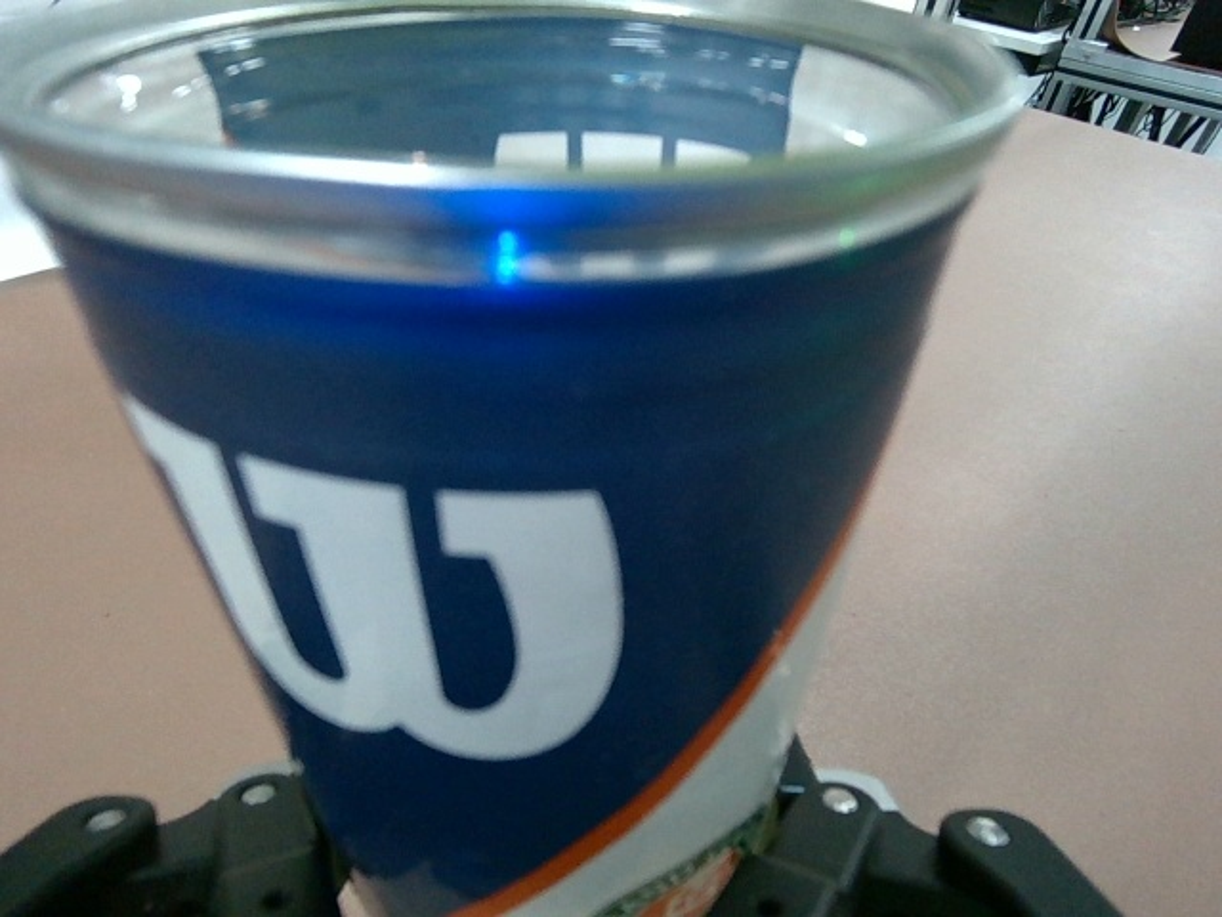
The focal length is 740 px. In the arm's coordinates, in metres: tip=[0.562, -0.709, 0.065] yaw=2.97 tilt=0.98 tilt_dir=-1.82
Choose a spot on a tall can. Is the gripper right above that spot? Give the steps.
Tall can: at (506, 316)
Going straight down, the gripper lands at: (557, 869)
Gap right in the image: about -0.011 m
Gap up in the image: about -0.036 m, after correcting for the viewing angle (in raw pixels, the point is above the landing spot)
Image right, in the arm's axes = (cos(yaw), sin(yaw)) = (cos(2.97), sin(2.97)) = (-0.985, 0.171)
Image up, in the arm's axes = (-sin(yaw), cos(yaw)) = (-0.171, -0.985)
Move = gap right * image right + gap up * image up = -0.011 * (-0.985, 0.171) + (-0.036) * (-0.171, -0.985) = (0.017, 0.034) m
New position = tip + move = (0.562, -0.709) + (0.017, 0.034) = (0.579, -0.675) m
Distance to move = sqrt(0.017^2 + 0.034^2) = 0.038 m
Lined up (within 0.02 m)? 0.038 >= 0.02, so no
